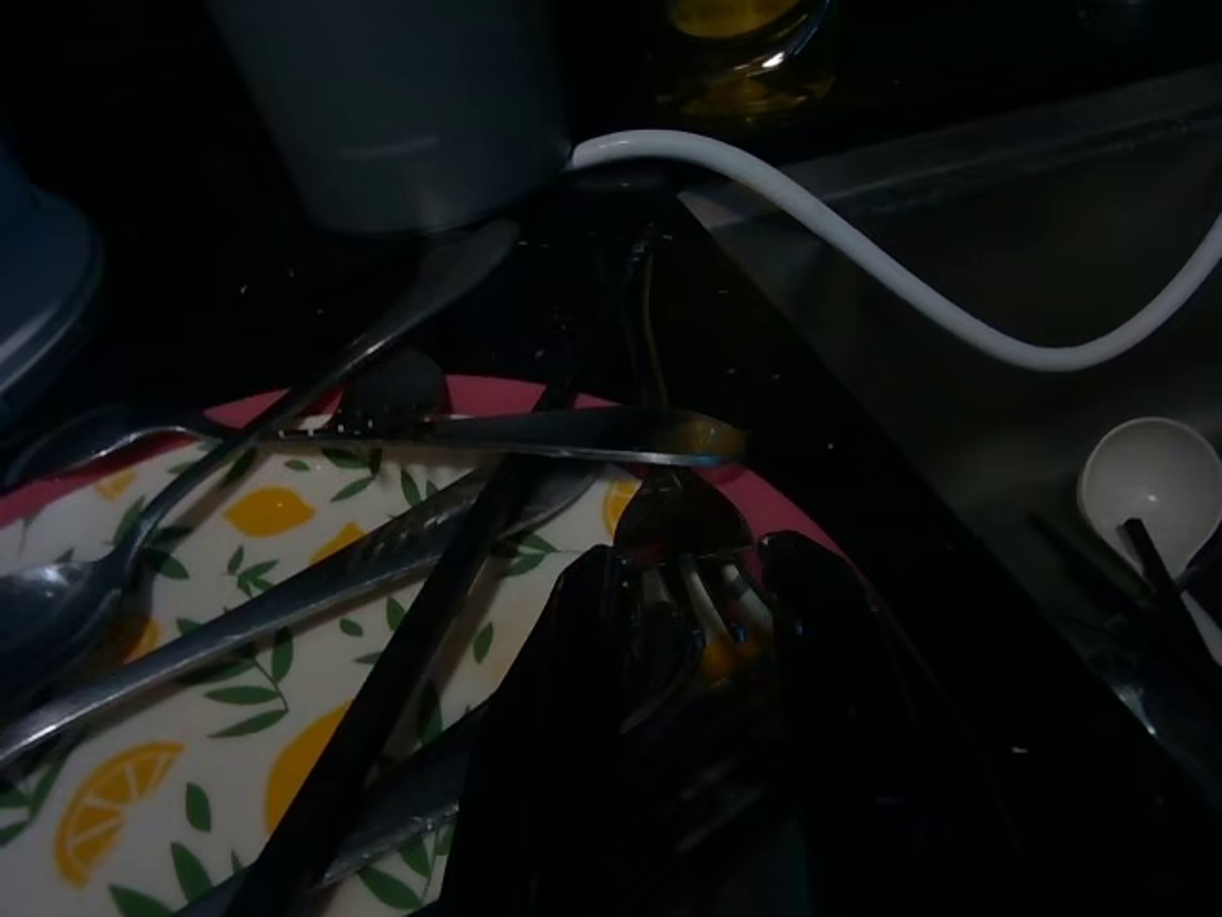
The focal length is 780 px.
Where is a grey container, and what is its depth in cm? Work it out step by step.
Pixel: (400, 96)
Edge pixels: (262, 116), (562, 116)
Apparent span = 562 - 262 = 300 px
Actual span ≈ 10.2 cm
Depth = focal length · actual span / apparent span = 780 · 10.2 / 300 = 26.5 cm
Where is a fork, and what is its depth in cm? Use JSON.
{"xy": [673, 520], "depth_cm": 13.2}
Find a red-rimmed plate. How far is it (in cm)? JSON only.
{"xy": [193, 767], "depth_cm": 11.9}
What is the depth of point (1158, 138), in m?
0.349
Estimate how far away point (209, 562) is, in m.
0.148
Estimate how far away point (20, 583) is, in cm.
14.1
